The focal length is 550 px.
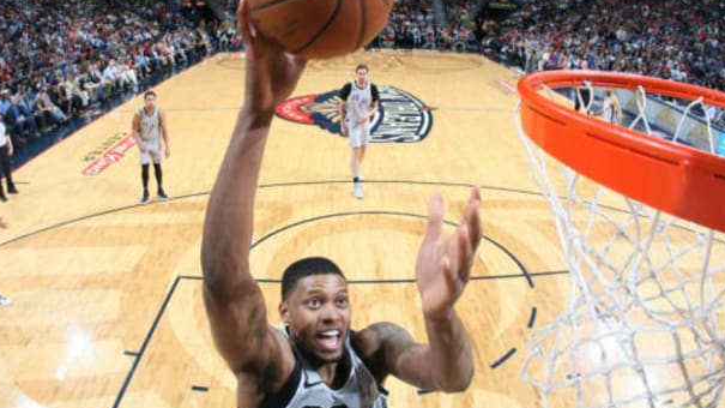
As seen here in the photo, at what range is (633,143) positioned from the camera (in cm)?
188

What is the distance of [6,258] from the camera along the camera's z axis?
5.93 meters

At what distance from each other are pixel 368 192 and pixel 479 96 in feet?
24.9

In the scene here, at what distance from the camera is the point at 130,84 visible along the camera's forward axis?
1465cm

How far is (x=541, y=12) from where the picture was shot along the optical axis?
85.4 feet

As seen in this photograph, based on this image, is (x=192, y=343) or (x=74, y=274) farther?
(x=74, y=274)

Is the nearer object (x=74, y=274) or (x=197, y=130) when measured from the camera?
(x=74, y=274)

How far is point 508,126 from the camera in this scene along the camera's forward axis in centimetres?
1154

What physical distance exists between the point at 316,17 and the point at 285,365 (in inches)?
38.3

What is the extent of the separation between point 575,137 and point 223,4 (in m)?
28.5

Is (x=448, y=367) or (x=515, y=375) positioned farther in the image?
(x=515, y=375)

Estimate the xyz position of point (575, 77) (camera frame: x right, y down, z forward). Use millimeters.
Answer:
(1282, -763, 3360)

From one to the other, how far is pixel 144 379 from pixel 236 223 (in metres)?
3.63

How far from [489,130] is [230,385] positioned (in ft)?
27.3

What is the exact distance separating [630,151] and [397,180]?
6.35m

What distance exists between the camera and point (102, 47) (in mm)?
18681

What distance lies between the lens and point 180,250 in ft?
20.2

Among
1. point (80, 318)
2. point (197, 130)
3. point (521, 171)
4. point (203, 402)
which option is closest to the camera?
point (203, 402)

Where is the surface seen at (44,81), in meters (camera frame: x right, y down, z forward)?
(-7.41, -2.87, 12.42)

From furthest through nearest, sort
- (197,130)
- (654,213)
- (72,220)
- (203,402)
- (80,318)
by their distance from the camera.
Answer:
(197,130)
(72,220)
(80,318)
(203,402)
(654,213)

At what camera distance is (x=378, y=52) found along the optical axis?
21541 millimetres

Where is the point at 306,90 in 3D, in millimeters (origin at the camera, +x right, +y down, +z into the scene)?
(-1455, -2922, 14058)

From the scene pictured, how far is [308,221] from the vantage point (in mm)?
6800
